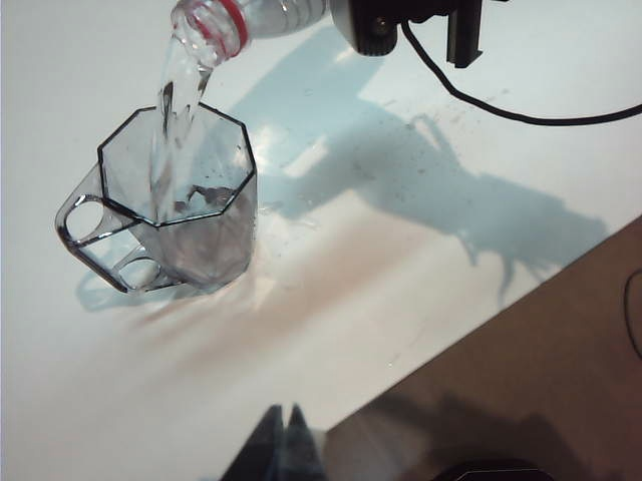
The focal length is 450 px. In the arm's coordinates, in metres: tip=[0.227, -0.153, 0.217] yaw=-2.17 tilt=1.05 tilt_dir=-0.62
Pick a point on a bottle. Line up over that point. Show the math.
Bottle: at (217, 29)
Spot straight below the gripper: below the image
Error right in the image ≈ -0.044 m
Error up in the image ≈ 0.175 m
Image right, in the arm's axes = (cos(yaw), sin(yaw)) = (cos(-2.17), sin(-2.17)) = (-0.564, -0.826)
Image up, in the arm's axes = (-sin(yaw), cos(yaw)) = (0.826, -0.564)
Move = error right * image right + error up * image up = -0.044 * (-0.564, -0.826) + 0.175 * (0.826, -0.564) = (0.169, -0.062) m
New position = tip + move = (0.227, -0.153) + (0.169, -0.062) = (0.396, -0.215) m
Length of the move = sqrt(0.169^2 + (-0.062)^2) = 0.180 m
Already lined up (within 0.02 m)? 0.180 >= 0.02, so no
